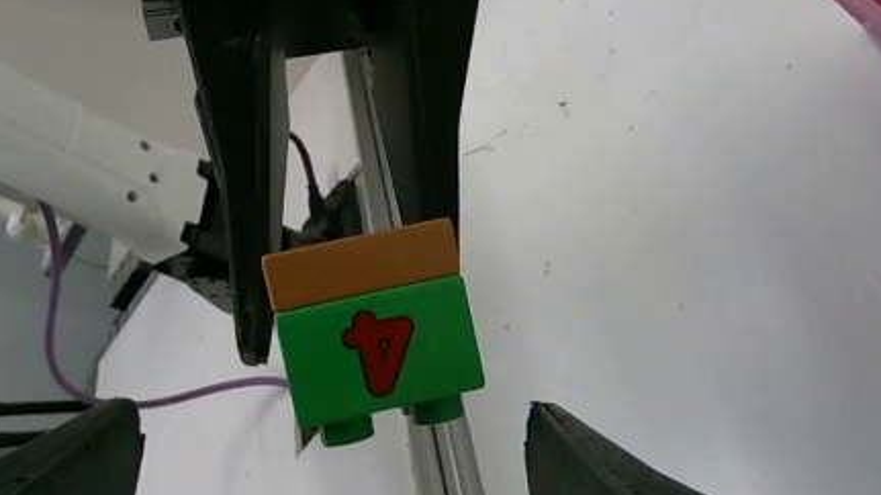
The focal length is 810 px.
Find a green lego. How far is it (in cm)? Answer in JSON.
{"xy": [395, 348], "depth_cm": 13.1}
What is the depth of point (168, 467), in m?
0.814
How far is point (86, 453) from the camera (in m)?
0.120
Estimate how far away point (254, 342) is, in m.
0.170
